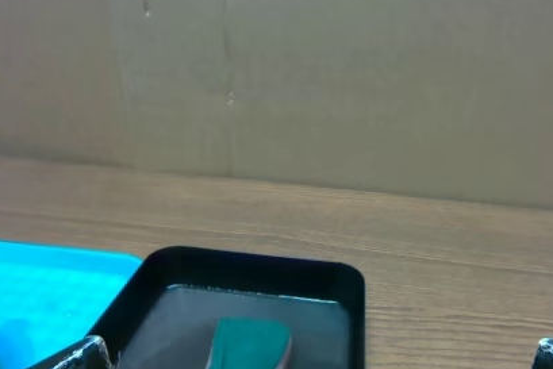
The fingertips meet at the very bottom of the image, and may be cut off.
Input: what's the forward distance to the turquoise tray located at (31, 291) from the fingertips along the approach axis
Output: 24.0 centimetres.
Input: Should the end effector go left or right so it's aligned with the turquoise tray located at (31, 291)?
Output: Left.
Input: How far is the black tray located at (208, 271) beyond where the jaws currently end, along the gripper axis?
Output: 25.9 centimetres.
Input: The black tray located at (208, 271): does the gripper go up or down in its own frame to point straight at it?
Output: Down.
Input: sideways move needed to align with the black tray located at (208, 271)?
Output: Left: 9.9 centimetres.
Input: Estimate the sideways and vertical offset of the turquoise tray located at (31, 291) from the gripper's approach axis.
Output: Left: 25.2 centimetres / down: 15.9 centimetres.
